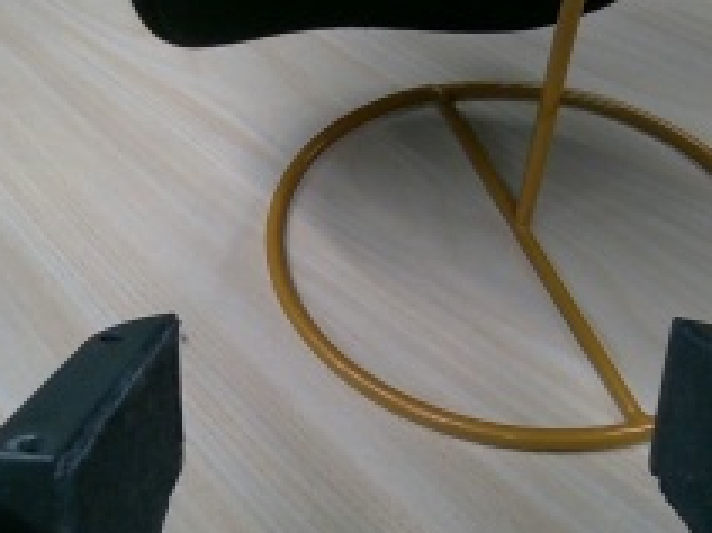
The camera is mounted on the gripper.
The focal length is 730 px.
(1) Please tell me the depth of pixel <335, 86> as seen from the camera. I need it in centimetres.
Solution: Roughly 29 centimetres
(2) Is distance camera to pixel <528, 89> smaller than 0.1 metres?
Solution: No
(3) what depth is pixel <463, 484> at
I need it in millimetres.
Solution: Roughly 178 millimetres
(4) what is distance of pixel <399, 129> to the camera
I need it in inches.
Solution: Roughly 11 inches
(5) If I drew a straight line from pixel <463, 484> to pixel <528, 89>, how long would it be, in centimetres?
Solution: Roughly 17 centimetres
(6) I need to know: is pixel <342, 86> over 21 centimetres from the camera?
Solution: Yes
